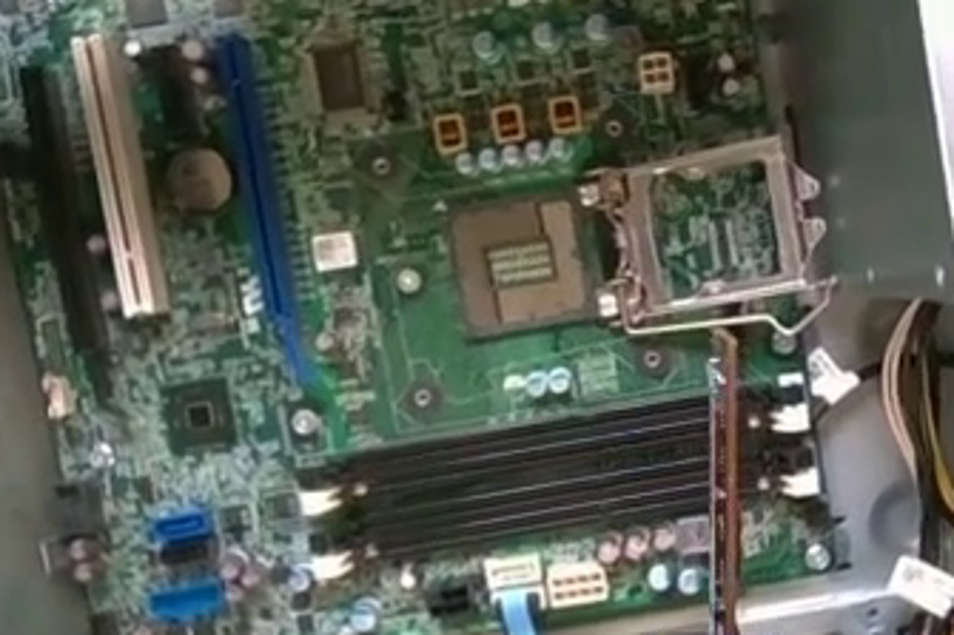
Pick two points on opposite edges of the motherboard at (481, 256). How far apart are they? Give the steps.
True size: about 24.7 cm
Opposite edges: (31, 324), (803, 208)
Size in the image = sqrt((803 - 31)^2 + (324 - 208)^2) = 781 px
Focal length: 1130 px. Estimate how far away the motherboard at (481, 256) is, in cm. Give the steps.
Distance = focal length * true size / size in the image = 1130 * 24.7 / 781 = 35.7 cm
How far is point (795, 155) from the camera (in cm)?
36.6
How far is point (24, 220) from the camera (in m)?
0.355
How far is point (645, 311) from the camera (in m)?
0.357
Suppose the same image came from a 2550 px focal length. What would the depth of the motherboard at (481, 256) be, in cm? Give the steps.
Distance = focal length * true size / size in the image = 2550 * 24.7 / 781 = 80.6 cm
